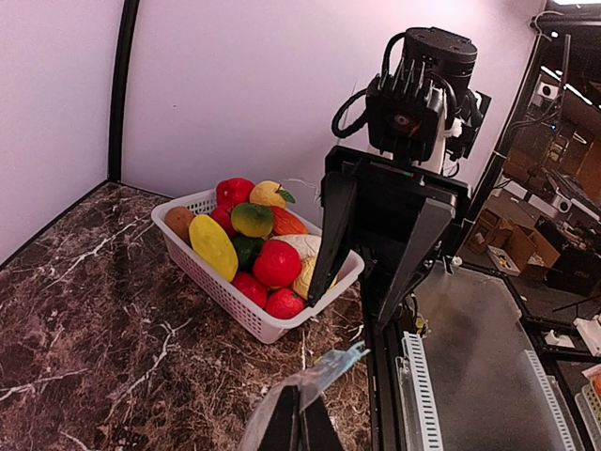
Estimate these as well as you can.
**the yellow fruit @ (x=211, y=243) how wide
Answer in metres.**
approx. 0.05m

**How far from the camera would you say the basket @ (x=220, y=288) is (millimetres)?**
approx. 495mm

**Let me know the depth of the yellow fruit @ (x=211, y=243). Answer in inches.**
approx. 19in

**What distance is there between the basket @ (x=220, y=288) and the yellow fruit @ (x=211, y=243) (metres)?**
approx. 0.07m

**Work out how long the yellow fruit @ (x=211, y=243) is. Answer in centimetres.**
approx. 10cm

